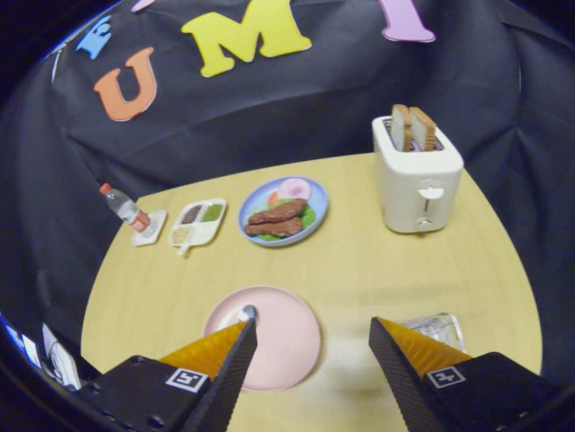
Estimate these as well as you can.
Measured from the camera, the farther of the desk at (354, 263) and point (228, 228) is point (228, 228).
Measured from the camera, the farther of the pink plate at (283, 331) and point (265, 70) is point (265, 70).
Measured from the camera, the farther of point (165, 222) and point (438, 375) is point (165, 222).
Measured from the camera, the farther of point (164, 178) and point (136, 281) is point (164, 178).
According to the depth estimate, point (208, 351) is 9.2cm from the camera.
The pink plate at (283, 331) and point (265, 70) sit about 72.1cm from each other.
